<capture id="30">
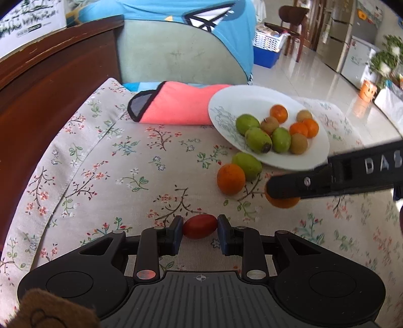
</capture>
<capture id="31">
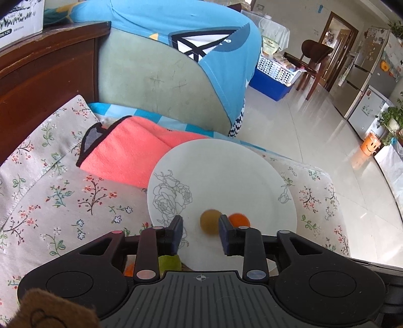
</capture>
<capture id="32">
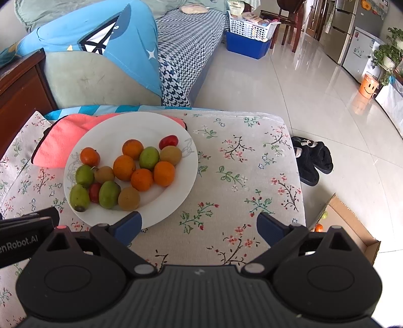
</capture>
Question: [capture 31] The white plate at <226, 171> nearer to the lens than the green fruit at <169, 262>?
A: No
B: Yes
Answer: A: No

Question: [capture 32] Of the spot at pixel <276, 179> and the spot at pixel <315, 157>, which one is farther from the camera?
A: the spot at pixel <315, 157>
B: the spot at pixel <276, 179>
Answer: A: the spot at pixel <315, 157>

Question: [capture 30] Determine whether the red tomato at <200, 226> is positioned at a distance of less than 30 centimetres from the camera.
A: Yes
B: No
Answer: A: Yes

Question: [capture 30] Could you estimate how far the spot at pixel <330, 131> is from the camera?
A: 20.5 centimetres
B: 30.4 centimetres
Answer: B: 30.4 centimetres

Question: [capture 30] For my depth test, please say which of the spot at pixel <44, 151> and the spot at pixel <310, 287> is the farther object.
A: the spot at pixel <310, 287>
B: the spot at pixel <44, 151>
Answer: B: the spot at pixel <44, 151>

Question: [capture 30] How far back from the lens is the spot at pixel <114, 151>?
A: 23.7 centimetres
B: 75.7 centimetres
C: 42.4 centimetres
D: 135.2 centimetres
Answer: A: 23.7 centimetres

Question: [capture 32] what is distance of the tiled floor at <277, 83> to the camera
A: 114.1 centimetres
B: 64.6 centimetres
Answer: A: 114.1 centimetres

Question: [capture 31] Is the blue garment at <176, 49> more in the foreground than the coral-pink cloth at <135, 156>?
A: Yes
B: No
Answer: B: No

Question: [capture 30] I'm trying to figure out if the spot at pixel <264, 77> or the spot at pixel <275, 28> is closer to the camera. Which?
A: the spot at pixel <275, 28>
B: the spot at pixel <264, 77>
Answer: B: the spot at pixel <264, 77>

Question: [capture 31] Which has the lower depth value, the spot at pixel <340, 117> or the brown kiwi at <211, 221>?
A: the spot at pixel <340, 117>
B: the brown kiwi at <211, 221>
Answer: B: the brown kiwi at <211, 221>

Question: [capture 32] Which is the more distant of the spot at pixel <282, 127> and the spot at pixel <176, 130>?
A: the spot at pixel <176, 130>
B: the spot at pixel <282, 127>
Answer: B: the spot at pixel <282, 127>

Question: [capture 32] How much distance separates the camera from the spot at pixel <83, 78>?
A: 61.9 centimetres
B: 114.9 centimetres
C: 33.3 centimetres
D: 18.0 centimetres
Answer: C: 33.3 centimetres

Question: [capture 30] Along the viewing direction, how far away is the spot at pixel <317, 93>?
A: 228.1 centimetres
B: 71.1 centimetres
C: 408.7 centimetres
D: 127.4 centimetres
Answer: D: 127.4 centimetres

